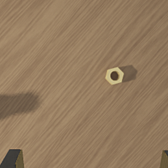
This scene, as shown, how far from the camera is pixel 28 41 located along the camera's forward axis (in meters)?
0.364

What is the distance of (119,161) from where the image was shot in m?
0.372

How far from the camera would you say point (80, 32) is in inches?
14.54

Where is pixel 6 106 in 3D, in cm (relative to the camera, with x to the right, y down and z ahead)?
(-13.3, 3.9, 36.1)

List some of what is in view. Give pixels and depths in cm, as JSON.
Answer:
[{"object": "nut", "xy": [119, 76], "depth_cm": 36.2}]

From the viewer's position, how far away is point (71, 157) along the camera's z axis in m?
0.367

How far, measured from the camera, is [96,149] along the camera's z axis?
37.0cm

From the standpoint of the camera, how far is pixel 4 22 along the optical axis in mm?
362

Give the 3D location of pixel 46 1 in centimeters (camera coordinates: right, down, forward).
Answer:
(-6.4, -14.0, 36.6)

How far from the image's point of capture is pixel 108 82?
372mm

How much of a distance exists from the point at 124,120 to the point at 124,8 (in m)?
0.193

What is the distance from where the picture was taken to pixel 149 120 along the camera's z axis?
37.5 cm
